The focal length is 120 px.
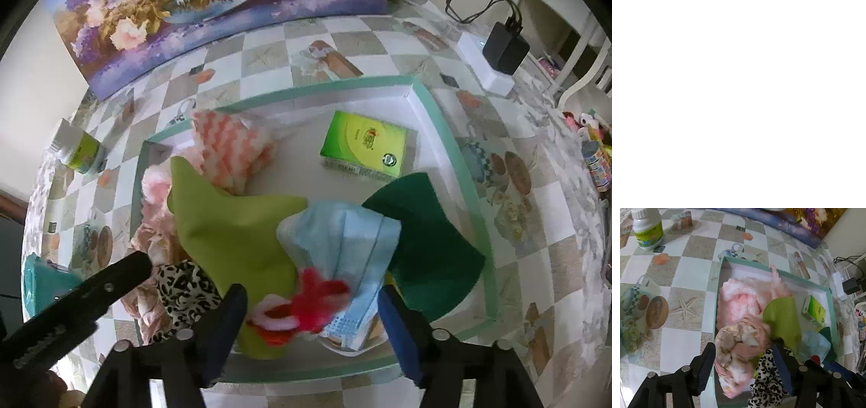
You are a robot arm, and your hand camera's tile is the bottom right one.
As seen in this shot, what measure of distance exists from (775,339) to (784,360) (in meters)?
0.071

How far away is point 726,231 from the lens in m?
0.249

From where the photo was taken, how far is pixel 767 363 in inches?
5.18

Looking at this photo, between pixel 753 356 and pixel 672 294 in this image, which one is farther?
pixel 672 294

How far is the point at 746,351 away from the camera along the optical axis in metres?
0.138

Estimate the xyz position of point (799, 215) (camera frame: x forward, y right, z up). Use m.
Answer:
(0.283, 0.182, 0.303)

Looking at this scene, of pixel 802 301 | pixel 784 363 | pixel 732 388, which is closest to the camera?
pixel 784 363

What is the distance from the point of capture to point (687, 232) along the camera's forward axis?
21.4cm

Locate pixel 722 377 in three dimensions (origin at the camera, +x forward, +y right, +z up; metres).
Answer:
(0.128, -0.025, -0.083)

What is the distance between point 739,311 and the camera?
0.173 m

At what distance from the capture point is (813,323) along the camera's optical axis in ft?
0.807

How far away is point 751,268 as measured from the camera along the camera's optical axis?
0.215 m

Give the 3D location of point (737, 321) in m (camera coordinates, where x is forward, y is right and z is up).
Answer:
(0.155, -0.007, -0.017)

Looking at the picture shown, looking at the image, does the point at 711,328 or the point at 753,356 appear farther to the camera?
the point at 711,328

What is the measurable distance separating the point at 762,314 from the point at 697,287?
0.366 feet

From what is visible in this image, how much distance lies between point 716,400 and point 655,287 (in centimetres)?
19.0

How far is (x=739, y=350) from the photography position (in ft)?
0.454

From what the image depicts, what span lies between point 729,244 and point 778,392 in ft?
0.917

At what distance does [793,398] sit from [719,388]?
154 millimetres

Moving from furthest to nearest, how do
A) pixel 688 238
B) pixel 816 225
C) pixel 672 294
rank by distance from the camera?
pixel 816 225 → pixel 688 238 → pixel 672 294

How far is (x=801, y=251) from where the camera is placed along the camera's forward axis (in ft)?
1.084

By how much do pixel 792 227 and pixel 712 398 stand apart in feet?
1.631

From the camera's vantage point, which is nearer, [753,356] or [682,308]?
[753,356]
